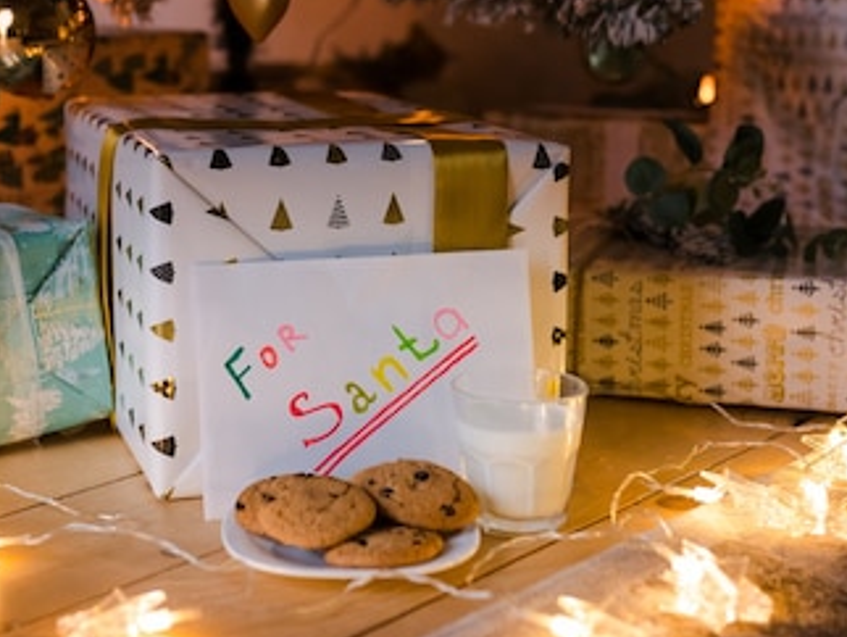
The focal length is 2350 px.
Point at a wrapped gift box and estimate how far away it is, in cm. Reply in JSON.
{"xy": [282, 214], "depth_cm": 147.0}
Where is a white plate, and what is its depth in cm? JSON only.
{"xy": [327, 572], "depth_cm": 132.8}
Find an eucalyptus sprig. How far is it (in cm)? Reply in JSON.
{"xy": [714, 203], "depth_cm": 167.5}
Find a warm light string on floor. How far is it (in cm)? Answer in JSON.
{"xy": [145, 617], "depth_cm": 128.7}
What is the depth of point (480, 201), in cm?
149.7
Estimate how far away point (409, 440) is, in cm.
148.2
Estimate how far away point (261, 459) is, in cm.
145.6
